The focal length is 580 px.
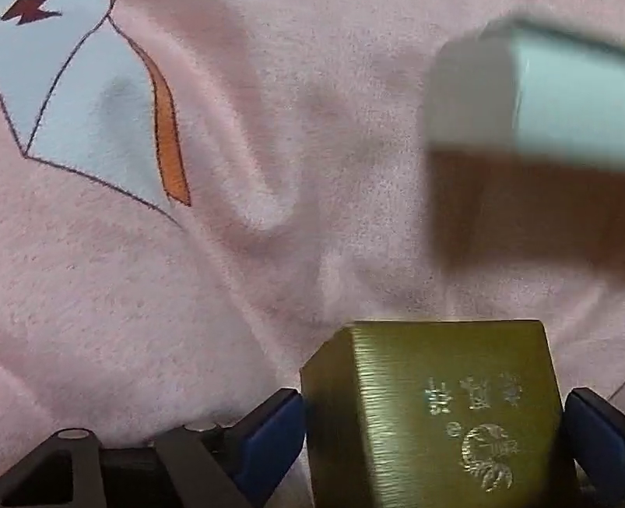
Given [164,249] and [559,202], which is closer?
[164,249]

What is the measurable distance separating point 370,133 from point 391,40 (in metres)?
0.032

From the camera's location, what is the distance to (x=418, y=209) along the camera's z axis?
15.9 centimetres

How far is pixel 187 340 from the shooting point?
0.115 metres

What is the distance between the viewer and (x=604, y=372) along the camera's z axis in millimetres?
162

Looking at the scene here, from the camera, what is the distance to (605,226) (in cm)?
17.4

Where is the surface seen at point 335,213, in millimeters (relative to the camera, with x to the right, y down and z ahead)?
(6, -11, 150)

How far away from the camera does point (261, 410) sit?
117 millimetres

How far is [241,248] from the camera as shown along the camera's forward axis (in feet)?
0.469

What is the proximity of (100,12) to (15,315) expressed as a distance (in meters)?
0.084

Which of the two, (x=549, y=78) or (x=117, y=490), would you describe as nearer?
(x=117, y=490)

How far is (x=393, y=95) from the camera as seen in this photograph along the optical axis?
0.159 meters

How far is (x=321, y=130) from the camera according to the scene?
14.8 cm

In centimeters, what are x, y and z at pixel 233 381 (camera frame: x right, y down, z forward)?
(-1.7, 2.6, 11.9)

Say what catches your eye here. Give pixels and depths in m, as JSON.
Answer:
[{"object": "brass block", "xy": [437, 436], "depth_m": 0.113}]

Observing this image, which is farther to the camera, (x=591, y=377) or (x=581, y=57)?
(x=591, y=377)

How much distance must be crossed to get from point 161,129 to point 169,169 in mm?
10

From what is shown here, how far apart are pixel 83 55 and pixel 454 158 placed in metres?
0.106
